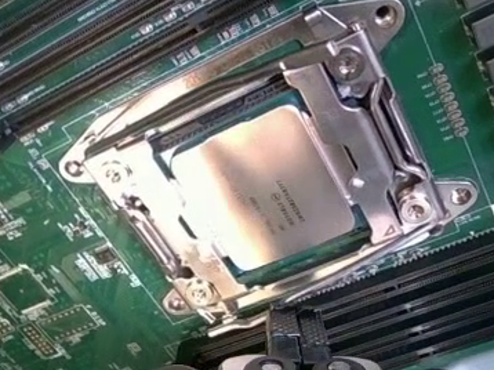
The cpu is roughly 4.2 centimetres across.
From where the picture was taken, the cpu is about 14.5 centimetres away.
